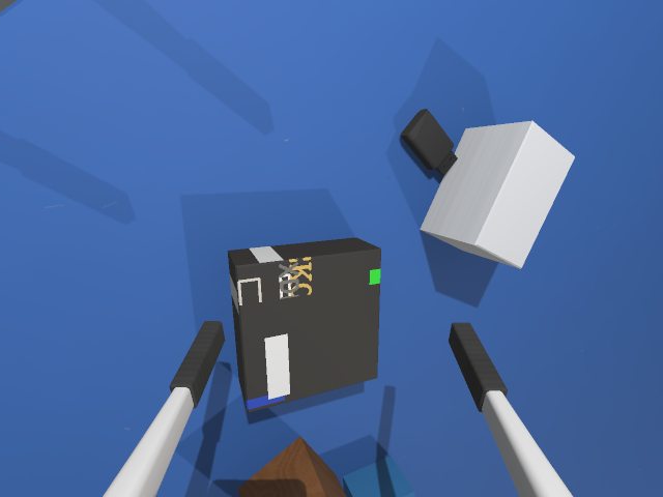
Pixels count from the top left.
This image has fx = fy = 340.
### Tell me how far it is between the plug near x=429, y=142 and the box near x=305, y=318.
0.123 meters.

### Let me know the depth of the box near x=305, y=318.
0.170 meters.

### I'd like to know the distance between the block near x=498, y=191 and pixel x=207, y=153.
0.149 meters.

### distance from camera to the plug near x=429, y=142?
0.200 meters.

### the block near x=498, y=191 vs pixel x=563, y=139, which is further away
Pixel x=563, y=139.

